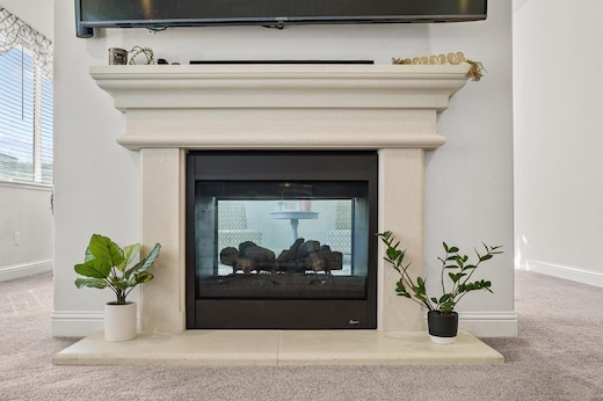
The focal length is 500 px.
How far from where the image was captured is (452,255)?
2.27 metres

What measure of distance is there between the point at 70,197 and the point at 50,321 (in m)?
0.69

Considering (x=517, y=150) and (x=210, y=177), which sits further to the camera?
(x=517, y=150)

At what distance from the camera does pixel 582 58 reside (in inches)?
161

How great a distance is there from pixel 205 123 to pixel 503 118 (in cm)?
134

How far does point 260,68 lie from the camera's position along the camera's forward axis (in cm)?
205

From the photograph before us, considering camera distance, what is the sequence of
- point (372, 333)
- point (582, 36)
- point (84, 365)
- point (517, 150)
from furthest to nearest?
1. point (517, 150)
2. point (582, 36)
3. point (372, 333)
4. point (84, 365)

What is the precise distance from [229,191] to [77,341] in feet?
3.04

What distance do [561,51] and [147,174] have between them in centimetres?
382

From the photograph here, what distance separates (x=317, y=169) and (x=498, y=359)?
3.42 ft

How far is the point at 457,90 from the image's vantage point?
2143 millimetres

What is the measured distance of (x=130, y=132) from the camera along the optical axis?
7.10 feet

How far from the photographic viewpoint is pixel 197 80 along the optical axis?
81.0 inches

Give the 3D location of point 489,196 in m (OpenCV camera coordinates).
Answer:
(0.85, -0.02, 2.30)

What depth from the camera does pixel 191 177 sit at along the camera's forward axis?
2232 millimetres

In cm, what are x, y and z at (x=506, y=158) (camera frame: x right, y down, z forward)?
(93, -19, 230)

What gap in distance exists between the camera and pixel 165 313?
2.14 m

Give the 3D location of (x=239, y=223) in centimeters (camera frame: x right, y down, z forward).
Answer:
(-28, 10, 227)

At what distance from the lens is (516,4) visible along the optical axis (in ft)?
17.0

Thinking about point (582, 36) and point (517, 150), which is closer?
point (582, 36)

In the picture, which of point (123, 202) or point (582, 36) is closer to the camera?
point (123, 202)

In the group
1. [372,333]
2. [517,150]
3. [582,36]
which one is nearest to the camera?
[372,333]

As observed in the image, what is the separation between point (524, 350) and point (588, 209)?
2.46m
